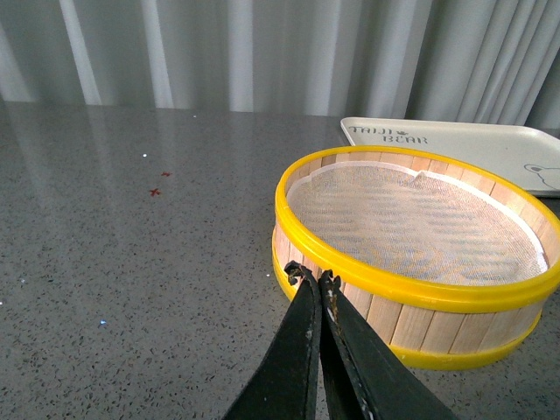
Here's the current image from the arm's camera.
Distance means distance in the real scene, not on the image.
| the spot at pixel [378, 276] to the spot at pixel [497, 276] straight line | 12.4 centimetres |
| the spot at pixel [378, 276] depth estimate | 20.0 centimetres |
| closer to viewer the spot at pixel [299, 169] vs the spot at pixel [336, 324] | the spot at pixel [336, 324] |
